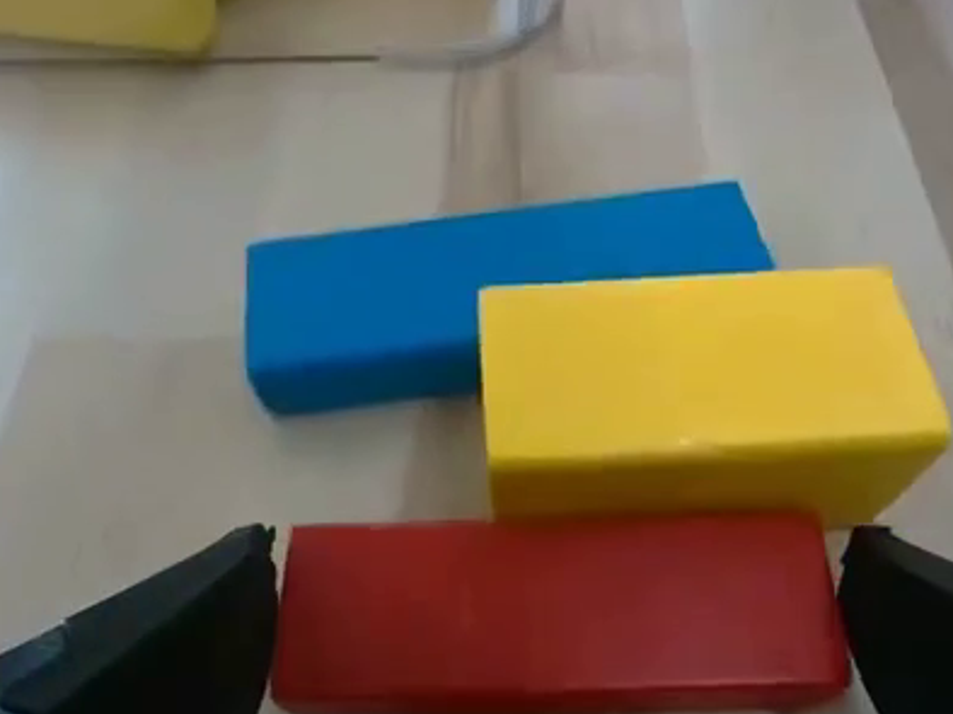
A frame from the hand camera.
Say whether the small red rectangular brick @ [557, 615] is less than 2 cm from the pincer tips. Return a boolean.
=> True
